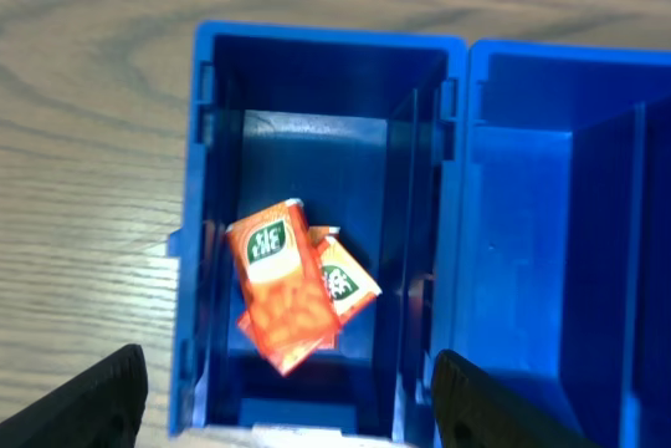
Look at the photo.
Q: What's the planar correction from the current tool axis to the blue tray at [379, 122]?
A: 4.4cm to the right and 2.6cm up
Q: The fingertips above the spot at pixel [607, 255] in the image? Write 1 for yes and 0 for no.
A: 0
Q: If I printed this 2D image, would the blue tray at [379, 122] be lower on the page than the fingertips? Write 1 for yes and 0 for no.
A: 0
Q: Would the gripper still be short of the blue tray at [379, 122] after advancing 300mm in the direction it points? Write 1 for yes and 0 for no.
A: 0
